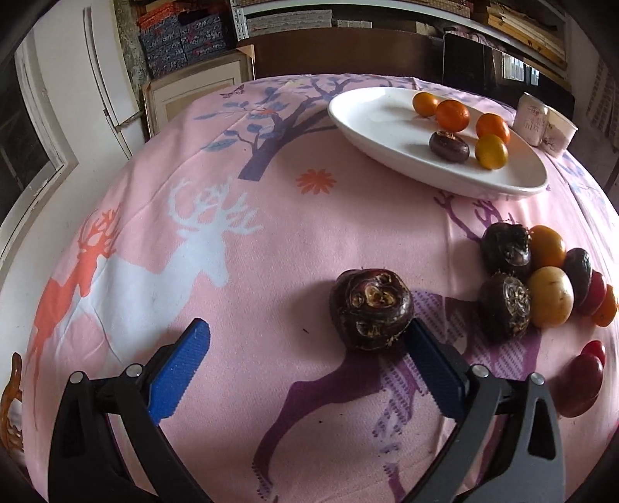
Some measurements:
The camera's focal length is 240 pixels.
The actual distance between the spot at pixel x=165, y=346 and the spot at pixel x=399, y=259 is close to 133 mm.
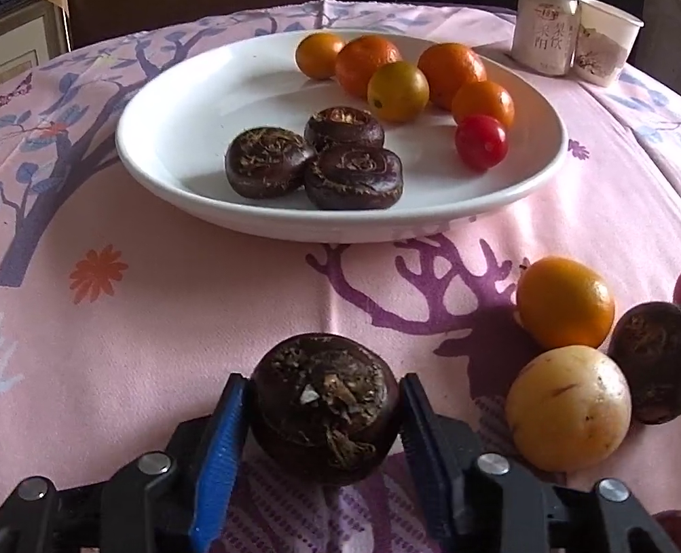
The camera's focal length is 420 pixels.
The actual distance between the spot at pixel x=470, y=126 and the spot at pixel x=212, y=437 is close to 183 mm.
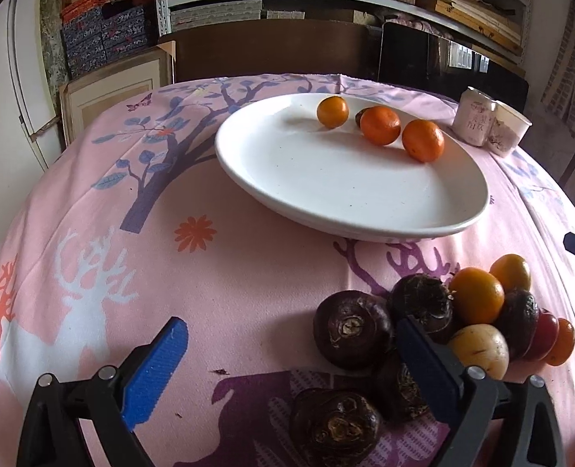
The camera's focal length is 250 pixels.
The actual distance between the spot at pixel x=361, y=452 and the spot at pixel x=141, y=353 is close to 95 mm.
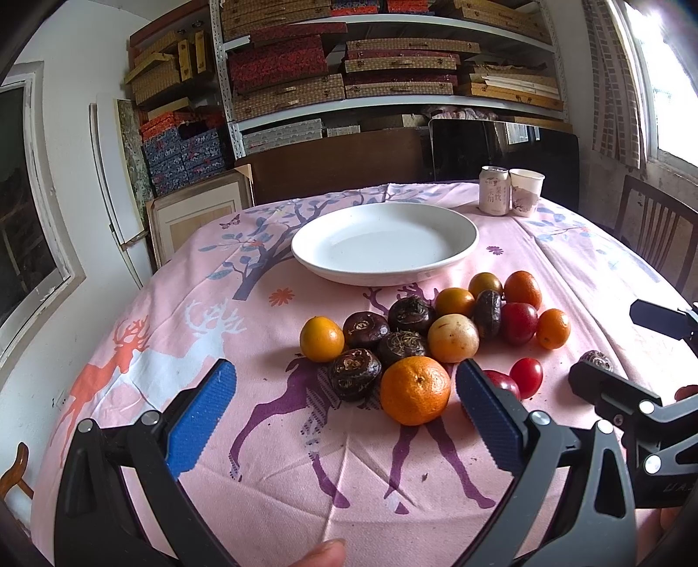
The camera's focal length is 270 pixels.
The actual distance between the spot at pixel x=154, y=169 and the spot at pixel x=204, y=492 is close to 1670 mm.
